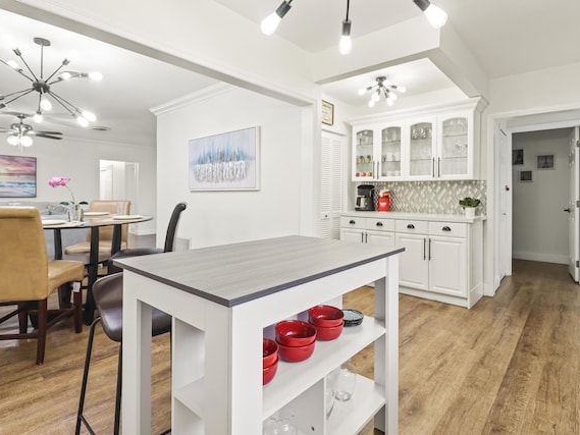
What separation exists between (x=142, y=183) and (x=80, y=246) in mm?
5432

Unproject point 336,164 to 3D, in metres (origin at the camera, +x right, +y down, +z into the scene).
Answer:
(0.62, -0.70, 4.49)

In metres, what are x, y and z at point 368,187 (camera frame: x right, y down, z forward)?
(1.06, -0.40, 4.57)

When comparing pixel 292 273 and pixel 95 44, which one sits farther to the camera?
pixel 95 44

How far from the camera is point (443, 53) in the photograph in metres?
2.41

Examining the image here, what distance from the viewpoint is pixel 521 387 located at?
1998 millimetres

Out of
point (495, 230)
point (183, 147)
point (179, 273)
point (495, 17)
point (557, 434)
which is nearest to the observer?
point (179, 273)

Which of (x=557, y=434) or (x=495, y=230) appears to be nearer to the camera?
(x=557, y=434)

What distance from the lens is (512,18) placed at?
2.44 m

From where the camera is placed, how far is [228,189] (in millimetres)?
4108

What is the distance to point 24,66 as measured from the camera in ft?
12.1

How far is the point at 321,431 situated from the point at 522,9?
2871 mm

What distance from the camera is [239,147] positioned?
395cm

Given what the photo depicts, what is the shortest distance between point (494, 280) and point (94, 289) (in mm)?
4067

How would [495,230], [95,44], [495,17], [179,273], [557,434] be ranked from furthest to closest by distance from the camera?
1. [495,230]
2. [95,44]
3. [495,17]
4. [557,434]
5. [179,273]

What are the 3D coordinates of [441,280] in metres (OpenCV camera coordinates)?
(1.60, 0.66, 3.55)

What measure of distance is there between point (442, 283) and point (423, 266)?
0.86ft

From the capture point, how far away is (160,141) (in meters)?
5.31

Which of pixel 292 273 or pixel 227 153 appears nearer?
pixel 292 273

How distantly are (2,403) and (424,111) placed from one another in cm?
431

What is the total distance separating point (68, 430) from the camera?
164cm

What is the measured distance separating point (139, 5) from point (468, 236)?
10.8 ft

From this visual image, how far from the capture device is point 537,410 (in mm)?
1793
